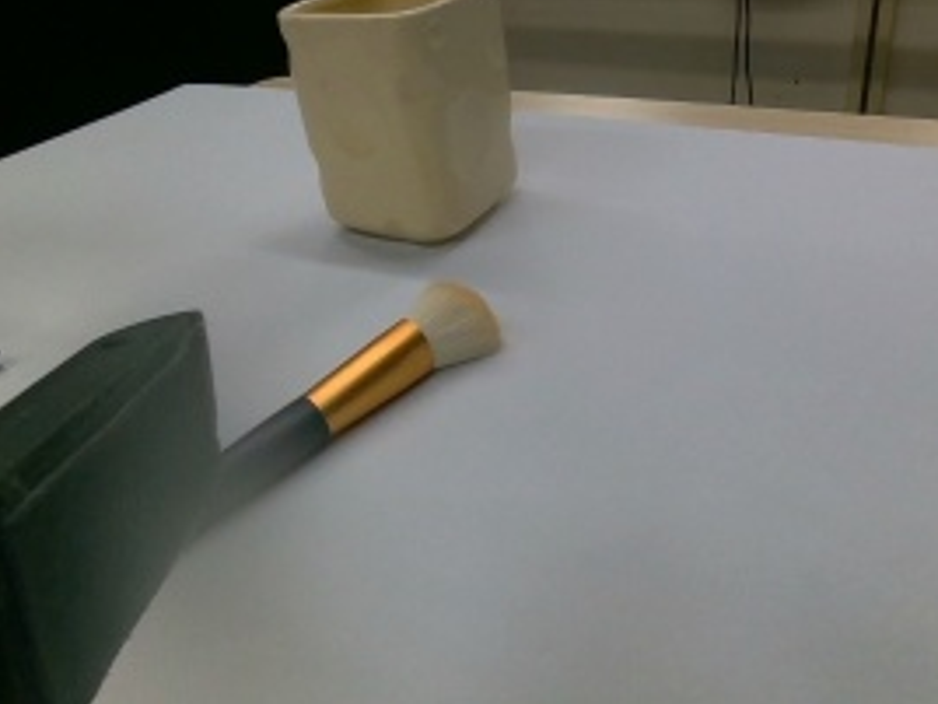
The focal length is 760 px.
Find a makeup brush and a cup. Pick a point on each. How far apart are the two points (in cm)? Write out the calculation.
Makeup brush: at (446, 334), depth ≈ 27.4 cm
Cup: at (397, 68), depth ≈ 31.2 cm
Offset across the image ≈ 11.0 cm
Depth offset = 31.2 − 27.4 = 3.8 cm
Distance = √(offset across the image² + depth offset²) = √(11.0² + 3.8²) = 11.6 cm
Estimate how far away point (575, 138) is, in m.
0.464
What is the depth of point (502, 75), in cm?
36.2
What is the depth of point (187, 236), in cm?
41.1
